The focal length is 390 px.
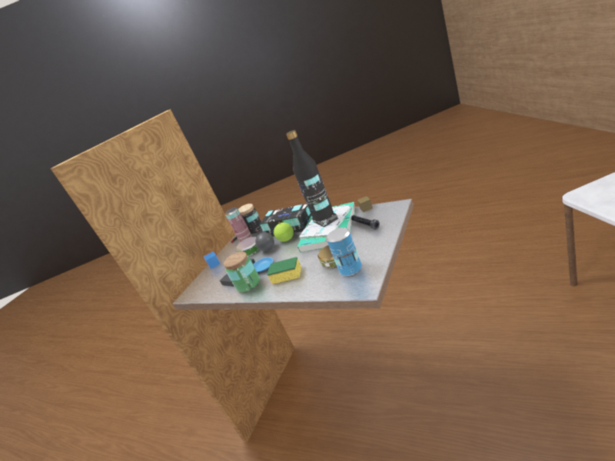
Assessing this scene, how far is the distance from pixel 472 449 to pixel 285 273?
901mm

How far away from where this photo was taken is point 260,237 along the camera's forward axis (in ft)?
4.409

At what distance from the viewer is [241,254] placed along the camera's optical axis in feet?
3.901

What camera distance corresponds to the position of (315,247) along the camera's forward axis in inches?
49.75

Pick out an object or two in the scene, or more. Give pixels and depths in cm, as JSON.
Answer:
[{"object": "can", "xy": [237, 223], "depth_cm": 147.1}, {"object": "ball", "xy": [264, 242], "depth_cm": 133.9}, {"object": "bottle", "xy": [310, 181], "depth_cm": 123.6}, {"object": "bolt", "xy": [367, 222], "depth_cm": 125.3}]

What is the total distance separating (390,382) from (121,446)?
1.355 metres

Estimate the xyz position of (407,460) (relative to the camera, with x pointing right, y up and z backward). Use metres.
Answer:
(0.354, -0.813, -1.381)

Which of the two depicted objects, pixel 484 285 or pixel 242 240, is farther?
pixel 484 285

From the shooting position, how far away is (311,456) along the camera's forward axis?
152.5cm

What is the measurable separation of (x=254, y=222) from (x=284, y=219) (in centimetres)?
17.6

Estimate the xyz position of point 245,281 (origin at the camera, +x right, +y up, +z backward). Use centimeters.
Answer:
(-18.6, -15.4, -117.5)

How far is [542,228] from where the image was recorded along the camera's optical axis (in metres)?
2.185

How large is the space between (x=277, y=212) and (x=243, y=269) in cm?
37.8

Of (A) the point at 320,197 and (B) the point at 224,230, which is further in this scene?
(B) the point at 224,230

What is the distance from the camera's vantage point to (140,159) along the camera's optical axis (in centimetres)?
136.7

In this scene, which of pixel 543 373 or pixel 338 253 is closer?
pixel 338 253

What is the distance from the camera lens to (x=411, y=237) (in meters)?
2.577

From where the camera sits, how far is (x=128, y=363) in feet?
8.262
